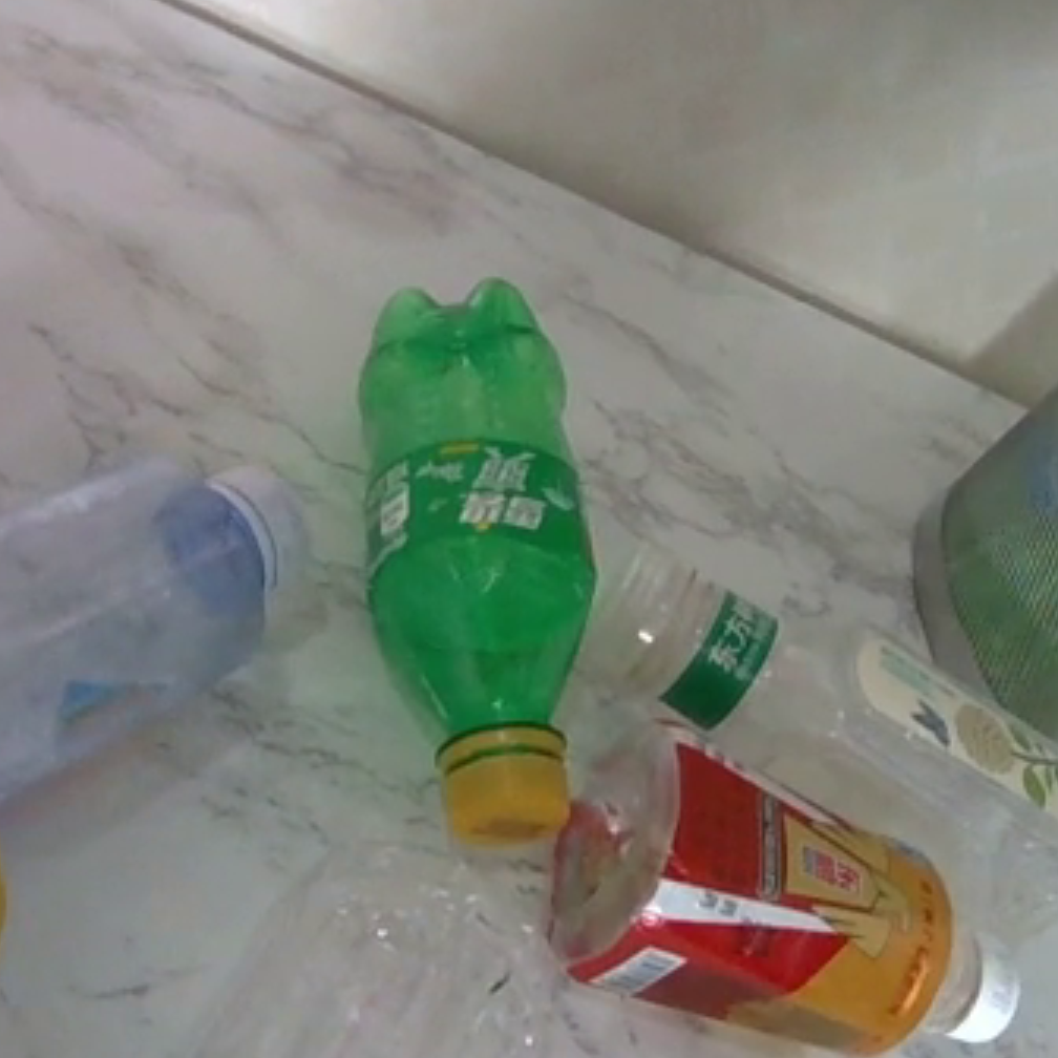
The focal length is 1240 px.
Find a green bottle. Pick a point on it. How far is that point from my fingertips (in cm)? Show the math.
Where the fingertips would meet: at (612, 857), depth ≈ 9.5 cm
Green bottle: at (483, 574), depth ≈ 30.7 cm
Ahead = object depth − fingertip depth = 30.7 − 9.5 = 21.2 cm
Right of the fingertips ≈ -3.0 cm
Down from the fingertips ≈ -0.4 cm
Straight-line distance = √(ahead² + right² + down²) = √(21.2² + (-3.0)² + (-0.4)²) = 21.4 cm
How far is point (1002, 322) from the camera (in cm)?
65.8
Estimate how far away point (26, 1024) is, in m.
0.24
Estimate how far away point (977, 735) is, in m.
0.36
